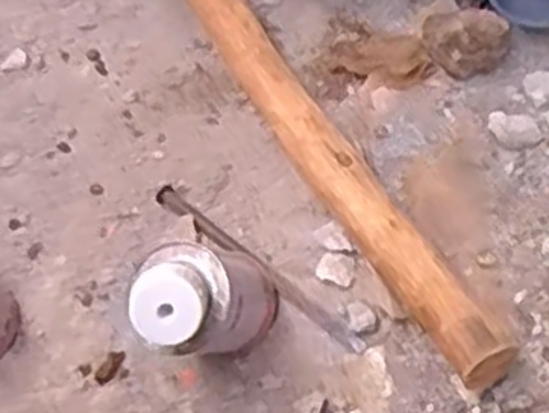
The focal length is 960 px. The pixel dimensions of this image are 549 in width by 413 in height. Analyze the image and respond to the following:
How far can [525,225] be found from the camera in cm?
61.4

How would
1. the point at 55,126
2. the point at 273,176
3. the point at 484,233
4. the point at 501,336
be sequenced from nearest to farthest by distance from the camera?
the point at 501,336 < the point at 484,233 < the point at 273,176 < the point at 55,126

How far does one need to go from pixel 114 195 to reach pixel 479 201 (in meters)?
0.274

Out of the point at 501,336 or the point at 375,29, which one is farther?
the point at 375,29

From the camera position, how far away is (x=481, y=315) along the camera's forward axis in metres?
0.541

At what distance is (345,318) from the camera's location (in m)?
0.616

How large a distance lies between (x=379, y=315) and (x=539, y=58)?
21.5cm

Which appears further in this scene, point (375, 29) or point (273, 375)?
point (375, 29)

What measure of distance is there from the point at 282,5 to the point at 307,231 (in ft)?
0.630

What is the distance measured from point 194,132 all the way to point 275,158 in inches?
3.06

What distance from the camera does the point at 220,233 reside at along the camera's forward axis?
0.681m

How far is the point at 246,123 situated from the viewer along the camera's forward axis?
71.9cm

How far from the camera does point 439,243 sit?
23.98 inches

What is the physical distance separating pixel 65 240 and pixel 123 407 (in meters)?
0.140

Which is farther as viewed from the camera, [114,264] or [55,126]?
[55,126]

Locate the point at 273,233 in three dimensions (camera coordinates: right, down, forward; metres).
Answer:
(0.000, 0.018, 0.669)

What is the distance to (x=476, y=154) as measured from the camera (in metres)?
0.633

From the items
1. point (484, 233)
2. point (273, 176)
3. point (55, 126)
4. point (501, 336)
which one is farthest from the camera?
point (55, 126)

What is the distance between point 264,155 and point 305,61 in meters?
0.083

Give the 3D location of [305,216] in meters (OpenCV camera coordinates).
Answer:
(0.022, 0.007, 0.667)

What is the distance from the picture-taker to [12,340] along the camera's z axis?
2.240 ft

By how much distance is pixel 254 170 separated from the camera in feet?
2.268

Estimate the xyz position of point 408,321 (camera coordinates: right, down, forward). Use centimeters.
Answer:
(8.5, 7.2, 60.3)
